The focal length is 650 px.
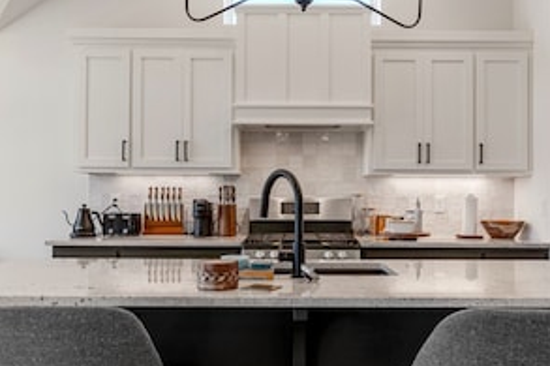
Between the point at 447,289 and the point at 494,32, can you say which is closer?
the point at 447,289

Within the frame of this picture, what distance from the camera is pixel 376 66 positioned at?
4.56 m

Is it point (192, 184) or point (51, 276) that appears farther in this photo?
point (192, 184)

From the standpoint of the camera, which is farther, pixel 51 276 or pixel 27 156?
pixel 27 156

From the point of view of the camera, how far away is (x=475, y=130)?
4.53 meters

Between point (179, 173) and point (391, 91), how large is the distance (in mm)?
1604

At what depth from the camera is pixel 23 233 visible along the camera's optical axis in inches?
195

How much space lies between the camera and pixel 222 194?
4.82m

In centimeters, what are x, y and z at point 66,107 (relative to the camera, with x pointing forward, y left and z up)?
(497, 156, 56)

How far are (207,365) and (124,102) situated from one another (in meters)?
2.76

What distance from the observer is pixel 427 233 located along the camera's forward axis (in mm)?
4732

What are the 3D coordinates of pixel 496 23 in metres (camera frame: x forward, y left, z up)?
(4.92, -1.70, 1.22)

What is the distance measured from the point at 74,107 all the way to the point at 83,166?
41 cm

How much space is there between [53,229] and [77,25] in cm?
155

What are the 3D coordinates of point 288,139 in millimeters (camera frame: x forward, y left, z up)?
(4924, -104, 326)

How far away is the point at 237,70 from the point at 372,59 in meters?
0.95

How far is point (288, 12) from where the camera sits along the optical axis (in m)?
4.49

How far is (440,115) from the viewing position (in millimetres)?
4546

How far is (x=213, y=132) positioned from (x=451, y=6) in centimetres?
208

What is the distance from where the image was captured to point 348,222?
4785 millimetres

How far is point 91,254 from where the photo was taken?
424 centimetres
